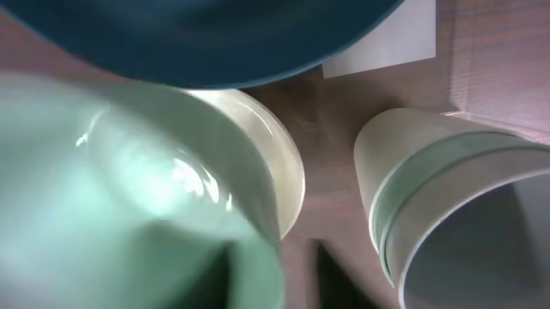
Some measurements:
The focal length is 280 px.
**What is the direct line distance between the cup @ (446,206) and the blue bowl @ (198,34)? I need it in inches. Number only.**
5.4

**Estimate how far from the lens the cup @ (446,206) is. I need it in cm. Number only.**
8.3

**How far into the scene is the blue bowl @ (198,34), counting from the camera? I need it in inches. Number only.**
5.8

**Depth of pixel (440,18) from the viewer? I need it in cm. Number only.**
17.4

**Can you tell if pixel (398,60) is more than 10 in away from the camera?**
no

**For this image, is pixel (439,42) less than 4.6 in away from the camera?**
no

